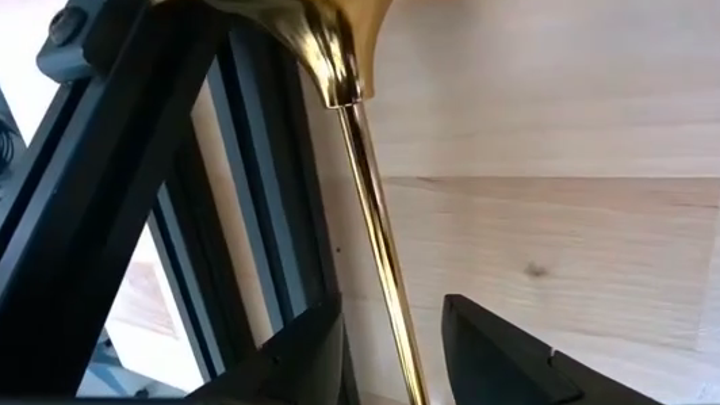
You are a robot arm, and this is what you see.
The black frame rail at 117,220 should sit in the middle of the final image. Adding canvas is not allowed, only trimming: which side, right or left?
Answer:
right
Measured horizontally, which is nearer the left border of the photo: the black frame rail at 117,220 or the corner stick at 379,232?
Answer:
the black frame rail
